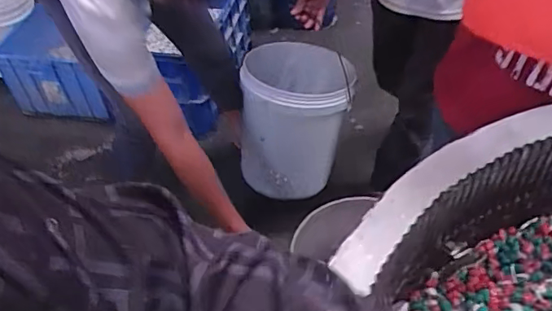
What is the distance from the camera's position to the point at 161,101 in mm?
1098

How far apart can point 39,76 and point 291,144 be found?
1183 millimetres

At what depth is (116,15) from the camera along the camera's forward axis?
0.860 meters

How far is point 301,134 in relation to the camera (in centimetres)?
133.0

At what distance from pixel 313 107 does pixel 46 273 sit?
3.598 feet

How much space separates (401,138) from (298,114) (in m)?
0.312

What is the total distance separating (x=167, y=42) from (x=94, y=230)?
5.921 feet

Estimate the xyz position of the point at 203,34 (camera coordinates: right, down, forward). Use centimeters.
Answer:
(-19.6, -32.9, 143.1)

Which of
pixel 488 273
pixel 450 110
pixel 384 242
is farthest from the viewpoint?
pixel 450 110

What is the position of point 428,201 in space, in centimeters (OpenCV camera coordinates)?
(16.9, 5.1, 58.2)

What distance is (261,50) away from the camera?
58.64 inches

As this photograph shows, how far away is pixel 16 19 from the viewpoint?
6.579 ft

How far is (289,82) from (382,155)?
33.3 centimetres

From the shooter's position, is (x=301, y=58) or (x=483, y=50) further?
(x=301, y=58)

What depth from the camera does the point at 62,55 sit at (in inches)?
79.45

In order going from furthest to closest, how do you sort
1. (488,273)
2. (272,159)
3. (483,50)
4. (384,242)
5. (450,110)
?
(272,159), (450,110), (483,50), (488,273), (384,242)

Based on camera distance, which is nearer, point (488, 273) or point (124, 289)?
point (124, 289)

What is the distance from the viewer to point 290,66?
148.3cm

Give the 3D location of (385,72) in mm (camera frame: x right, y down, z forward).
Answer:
(294, -224, 1412)

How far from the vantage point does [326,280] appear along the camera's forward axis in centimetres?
30.2

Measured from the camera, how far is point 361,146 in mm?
1855

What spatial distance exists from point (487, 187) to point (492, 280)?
0.446ft

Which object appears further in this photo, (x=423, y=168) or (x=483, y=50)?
(x=483, y=50)
